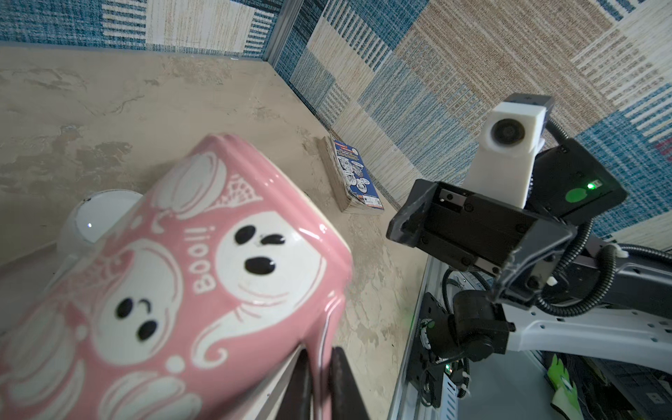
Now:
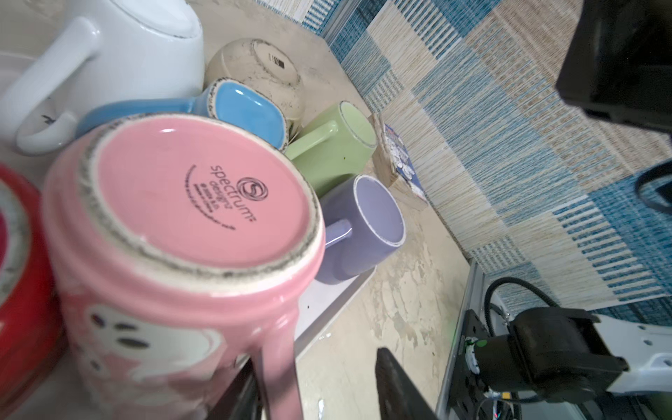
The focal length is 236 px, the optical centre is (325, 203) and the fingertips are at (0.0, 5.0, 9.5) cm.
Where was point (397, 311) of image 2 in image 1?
[360, 322]
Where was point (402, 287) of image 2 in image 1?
[364, 299]
